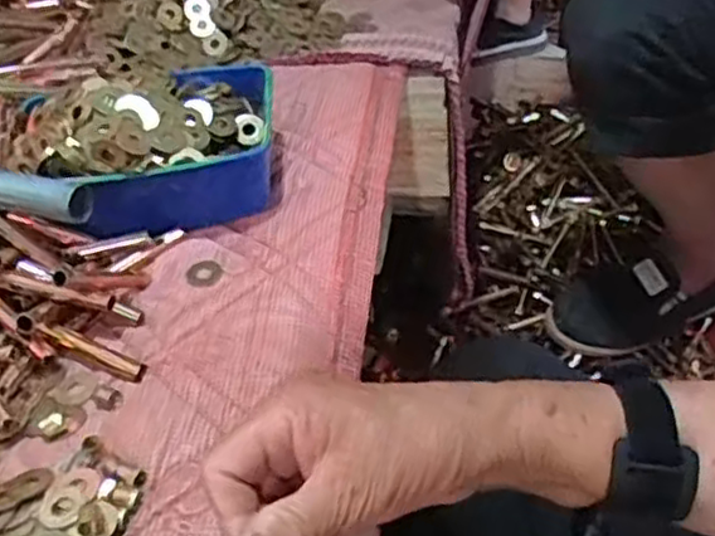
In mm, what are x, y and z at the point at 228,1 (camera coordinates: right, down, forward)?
(-133, -274, 855)

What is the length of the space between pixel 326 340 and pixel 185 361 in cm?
9.0

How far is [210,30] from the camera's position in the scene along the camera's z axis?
838 millimetres

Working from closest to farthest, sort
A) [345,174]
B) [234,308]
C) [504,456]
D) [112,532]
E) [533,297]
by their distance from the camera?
1. [504,456]
2. [112,532]
3. [234,308]
4. [345,174]
5. [533,297]

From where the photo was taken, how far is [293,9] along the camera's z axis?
0.86 meters

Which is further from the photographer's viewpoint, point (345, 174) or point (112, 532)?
point (345, 174)

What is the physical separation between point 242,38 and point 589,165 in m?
0.56

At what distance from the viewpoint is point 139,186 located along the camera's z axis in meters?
0.59

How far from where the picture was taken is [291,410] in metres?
0.34

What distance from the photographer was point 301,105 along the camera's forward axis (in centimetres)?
72.9

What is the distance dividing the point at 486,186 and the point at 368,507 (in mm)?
932

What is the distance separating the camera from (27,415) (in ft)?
1.60

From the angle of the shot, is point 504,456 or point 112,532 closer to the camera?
point 504,456

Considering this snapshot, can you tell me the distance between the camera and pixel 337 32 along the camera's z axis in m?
0.86

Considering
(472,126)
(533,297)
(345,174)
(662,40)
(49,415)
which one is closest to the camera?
(49,415)

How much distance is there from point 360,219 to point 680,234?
0.49 meters

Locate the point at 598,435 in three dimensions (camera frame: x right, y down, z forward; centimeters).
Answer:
(10.1, 7.0, 34.7)

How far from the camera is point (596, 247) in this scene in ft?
3.75

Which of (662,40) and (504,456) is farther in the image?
(662,40)

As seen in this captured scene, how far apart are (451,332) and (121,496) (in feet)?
2.48

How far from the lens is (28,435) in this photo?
482 mm

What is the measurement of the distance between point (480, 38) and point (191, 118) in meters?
1.49

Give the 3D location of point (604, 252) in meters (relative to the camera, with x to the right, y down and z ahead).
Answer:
(0.343, -0.022, 1.145)
